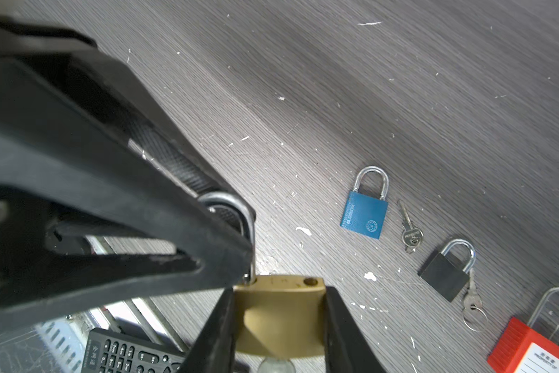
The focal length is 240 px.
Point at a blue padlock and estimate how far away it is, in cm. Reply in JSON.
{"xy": [364, 209], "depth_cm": 22.4}
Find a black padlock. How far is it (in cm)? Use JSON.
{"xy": [439, 272], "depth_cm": 21.2}
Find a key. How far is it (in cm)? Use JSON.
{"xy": [413, 235], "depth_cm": 22.7}
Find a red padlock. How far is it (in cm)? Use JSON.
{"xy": [524, 353], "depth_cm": 19.0}
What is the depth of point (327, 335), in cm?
8.2
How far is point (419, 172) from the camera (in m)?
0.231
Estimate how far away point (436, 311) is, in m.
0.220
